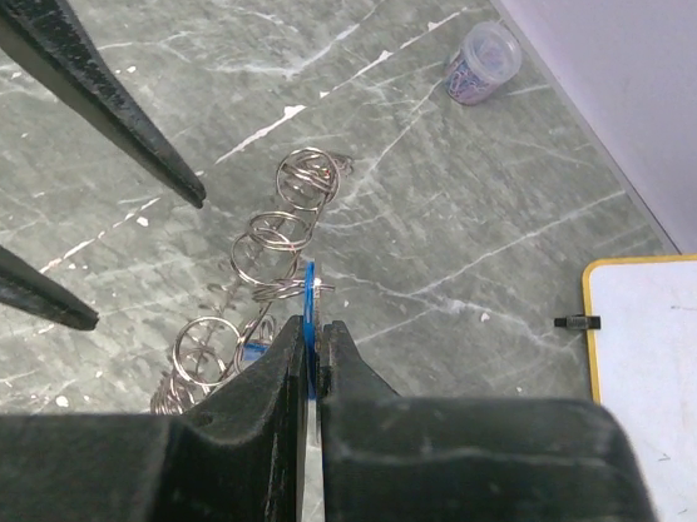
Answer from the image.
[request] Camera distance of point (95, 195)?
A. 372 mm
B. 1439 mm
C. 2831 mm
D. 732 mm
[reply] A. 372 mm
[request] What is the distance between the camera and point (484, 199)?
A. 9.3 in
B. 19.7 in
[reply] B. 19.7 in
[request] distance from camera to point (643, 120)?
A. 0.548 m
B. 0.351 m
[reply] A. 0.548 m
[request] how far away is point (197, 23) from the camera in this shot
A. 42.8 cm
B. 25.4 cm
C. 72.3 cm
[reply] A. 42.8 cm
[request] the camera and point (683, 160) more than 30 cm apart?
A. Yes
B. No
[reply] A. Yes
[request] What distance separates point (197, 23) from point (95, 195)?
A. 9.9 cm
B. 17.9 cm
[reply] B. 17.9 cm
